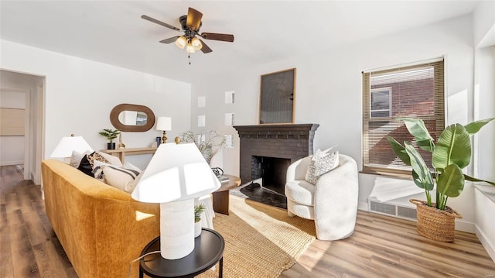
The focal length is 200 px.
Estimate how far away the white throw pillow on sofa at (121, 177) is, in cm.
150.1
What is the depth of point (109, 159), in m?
2.231
